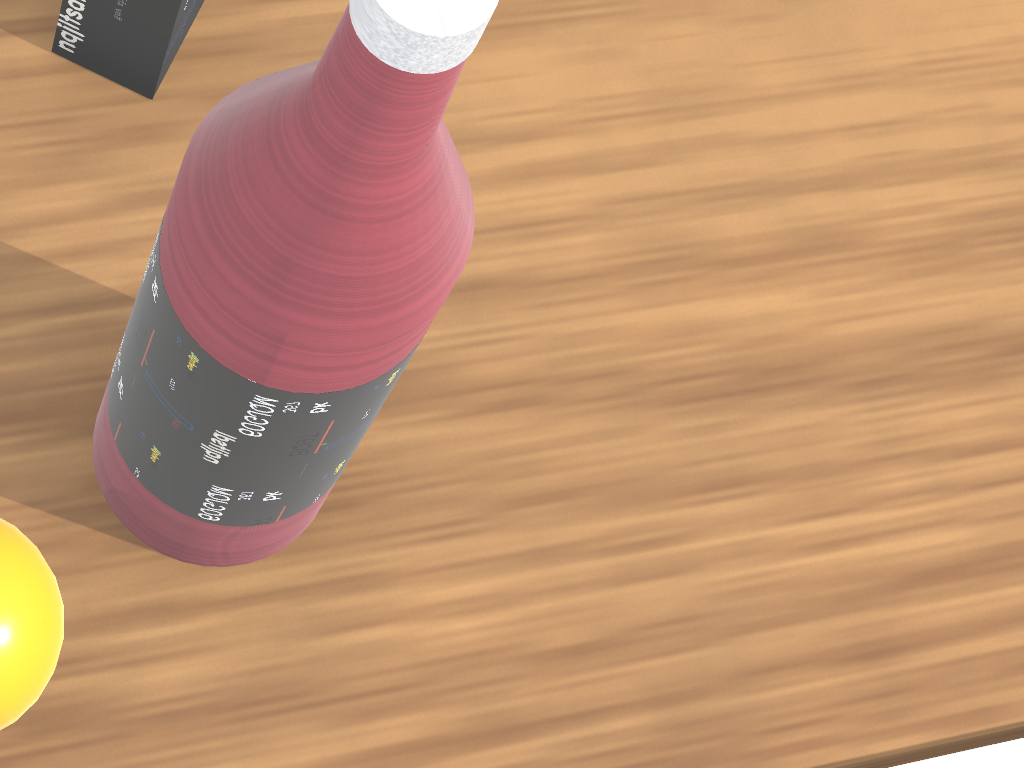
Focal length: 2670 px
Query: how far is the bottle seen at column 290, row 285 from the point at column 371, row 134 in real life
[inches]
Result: That's roughly 2.2 inches.
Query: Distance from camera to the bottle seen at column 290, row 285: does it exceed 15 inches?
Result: yes
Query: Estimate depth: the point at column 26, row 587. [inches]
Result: That's 29.5 inches.
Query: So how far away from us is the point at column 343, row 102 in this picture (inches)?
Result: Around 23.8 inches.
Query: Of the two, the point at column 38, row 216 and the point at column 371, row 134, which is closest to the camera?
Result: The point at column 371, row 134 is closer to the camera.
